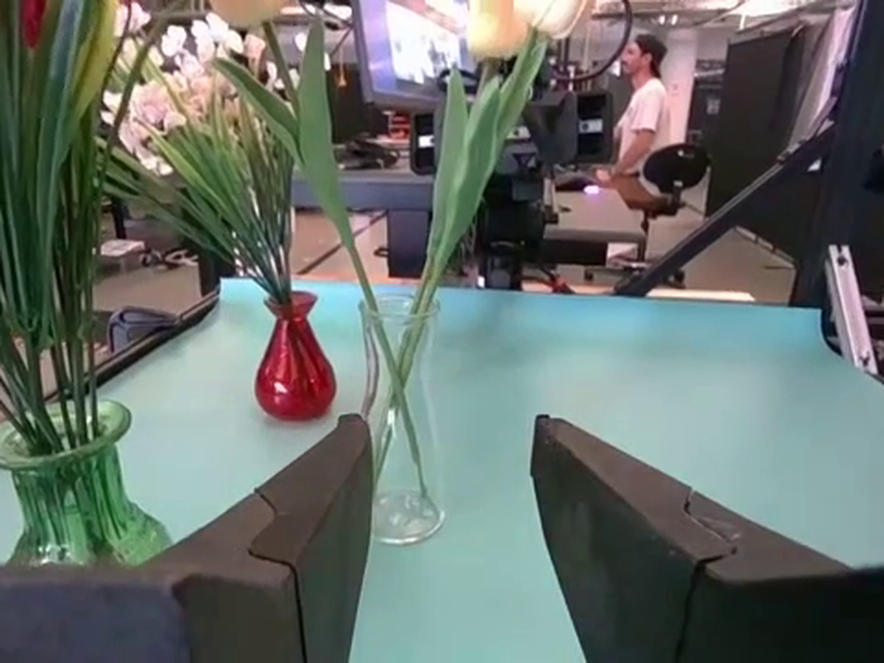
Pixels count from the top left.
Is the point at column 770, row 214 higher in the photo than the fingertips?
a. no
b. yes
b
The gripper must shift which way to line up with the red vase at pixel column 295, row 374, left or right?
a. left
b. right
a
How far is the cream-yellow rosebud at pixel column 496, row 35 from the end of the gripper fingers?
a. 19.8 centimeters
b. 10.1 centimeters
a
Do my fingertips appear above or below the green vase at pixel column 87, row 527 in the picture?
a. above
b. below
a
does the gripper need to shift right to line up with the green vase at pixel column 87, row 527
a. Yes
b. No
b
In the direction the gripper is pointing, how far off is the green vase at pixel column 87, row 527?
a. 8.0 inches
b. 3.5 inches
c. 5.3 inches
b
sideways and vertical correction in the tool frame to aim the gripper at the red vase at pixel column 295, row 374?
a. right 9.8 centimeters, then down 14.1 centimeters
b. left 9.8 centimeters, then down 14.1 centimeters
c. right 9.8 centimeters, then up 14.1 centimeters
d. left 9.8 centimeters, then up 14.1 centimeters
b
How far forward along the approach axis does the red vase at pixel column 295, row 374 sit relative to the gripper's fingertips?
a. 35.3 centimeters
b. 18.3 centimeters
a
